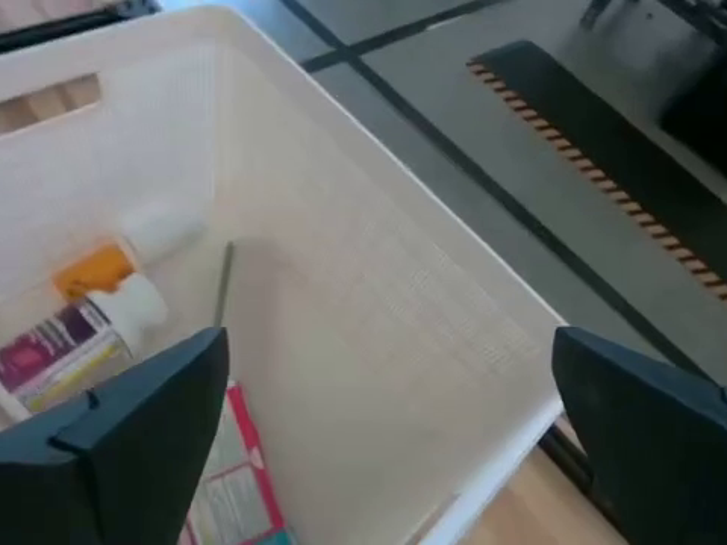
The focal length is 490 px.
Tell me the distance between the camera and the purple-labelled bottle at (59, 351). Answer in mm. No need to be exact.
358 millimetres.
Could you estimate how far the orange-capped bottle at (100, 270) is from the camera? Answer in mm. No need to be exact.
430 millimetres.
Which is closer to the camera if you compare point (685, 108) and the packet at (232, 485)?
The packet at (232, 485).
Does the camera see point (64, 127) from a shorter distance than point (673, 288)? Reply YES or NO.
YES.
